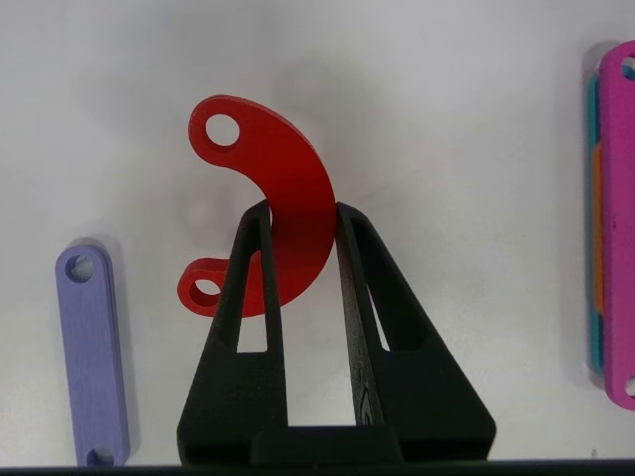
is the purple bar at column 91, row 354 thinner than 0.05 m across Yes
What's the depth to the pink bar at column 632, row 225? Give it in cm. Close to 14.9 cm.
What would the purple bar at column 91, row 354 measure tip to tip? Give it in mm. Roughly 78 mm.
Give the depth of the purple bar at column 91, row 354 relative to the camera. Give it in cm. 15.6 cm.
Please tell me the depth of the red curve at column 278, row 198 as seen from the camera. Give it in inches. Approximately 4.9 in.
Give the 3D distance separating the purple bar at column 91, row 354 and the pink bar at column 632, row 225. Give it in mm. It comes to 200 mm.
